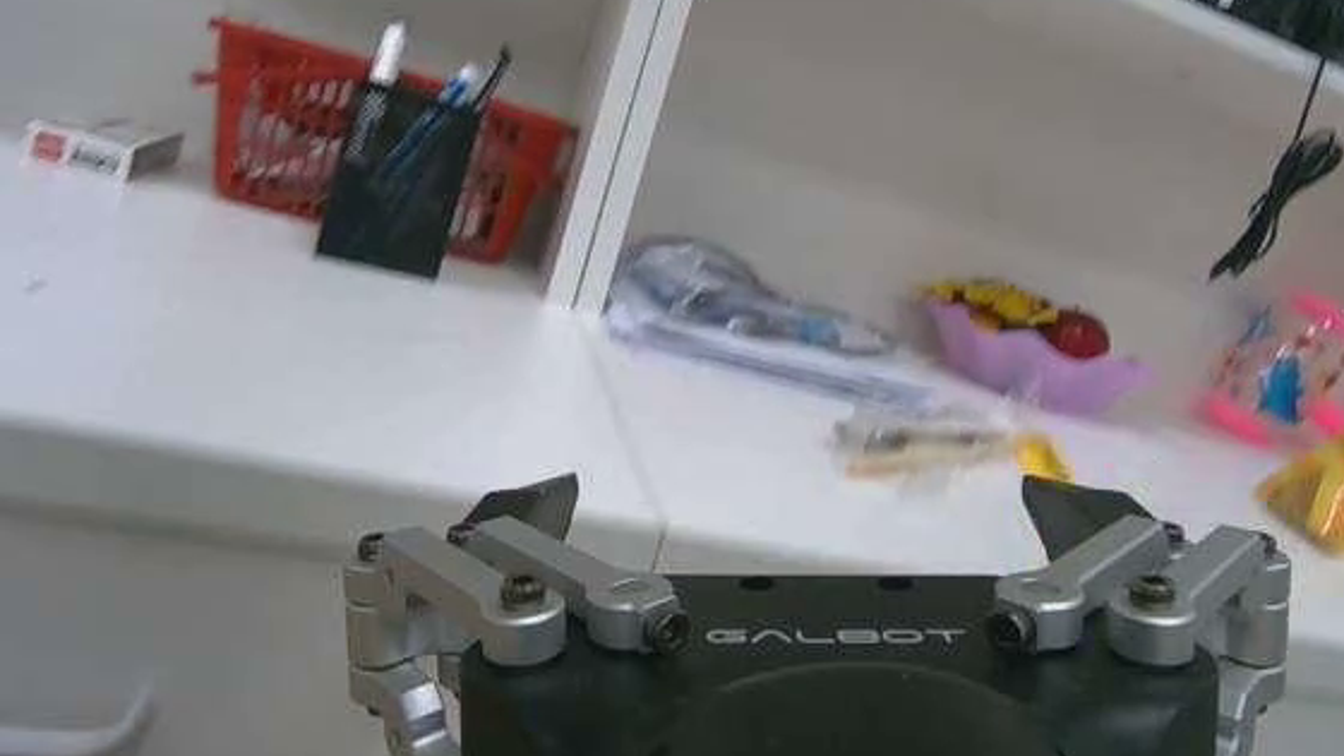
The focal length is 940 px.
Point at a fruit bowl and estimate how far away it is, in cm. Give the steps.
Pixel: (1016, 366)
Opposite edges: (940, 335), (1125, 395)
Apparent span = √((1125 − 940)² + (395 − 335)²) = 194 px
True span ≈ 16.7 cm
Depth = focal length × true span / apparent span = 940 × 16.7 / 194 = 80.9 cm
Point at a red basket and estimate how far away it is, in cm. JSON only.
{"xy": [284, 90], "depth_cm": 61.0}
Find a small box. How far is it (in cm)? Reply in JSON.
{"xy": [121, 150], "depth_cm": 59.1}
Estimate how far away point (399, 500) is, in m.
0.287
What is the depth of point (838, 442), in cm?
49.2
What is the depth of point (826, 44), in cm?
89.2
